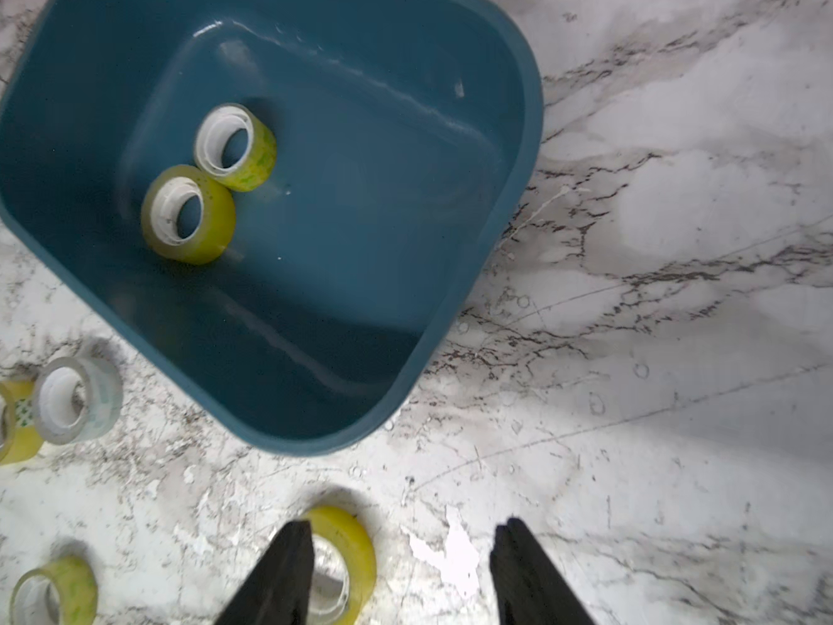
> How much further along its pointing direction must the tool tip go to reach the level of the tape roll at <185, 184>?
17.4 centimetres
> Would lining up on the tape roll at <185, 184> mean heading right? Yes or no?
no
> How big a vertical shift, in the end effector's frame, aims the gripper at the tape roll at <185, 184>?
up by 4.2 centimetres
